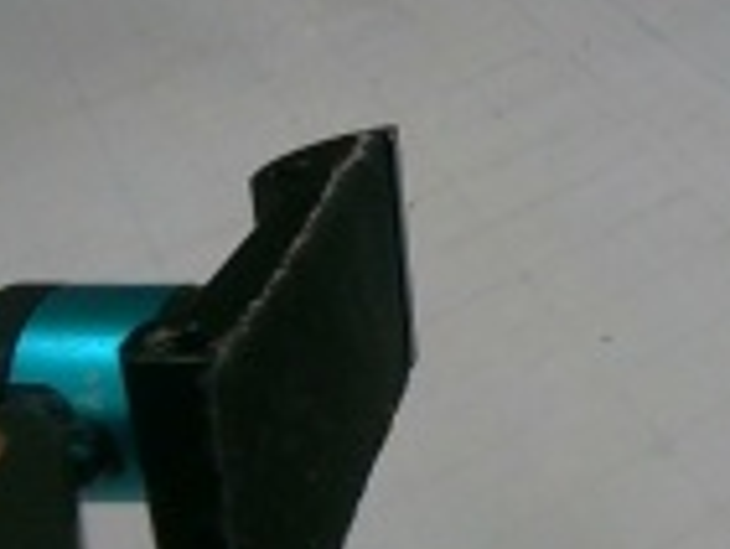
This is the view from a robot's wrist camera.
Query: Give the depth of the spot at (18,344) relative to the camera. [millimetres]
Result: 81 millimetres.
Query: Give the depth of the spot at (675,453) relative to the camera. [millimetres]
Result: 221 millimetres.
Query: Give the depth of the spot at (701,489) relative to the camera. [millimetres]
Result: 214 millimetres.
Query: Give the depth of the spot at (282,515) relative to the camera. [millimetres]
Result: 79 millimetres.
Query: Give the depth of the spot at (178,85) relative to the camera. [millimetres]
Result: 354 millimetres.
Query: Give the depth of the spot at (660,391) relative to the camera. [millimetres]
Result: 232 millimetres.
